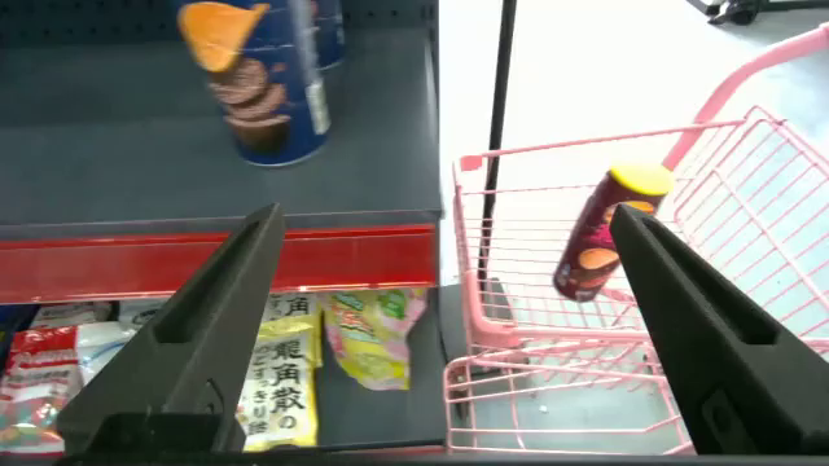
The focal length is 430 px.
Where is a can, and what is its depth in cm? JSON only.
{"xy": [637, 192], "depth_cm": 40.2}
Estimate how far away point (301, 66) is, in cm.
23.3
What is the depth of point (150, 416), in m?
0.061
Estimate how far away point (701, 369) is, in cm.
8.0
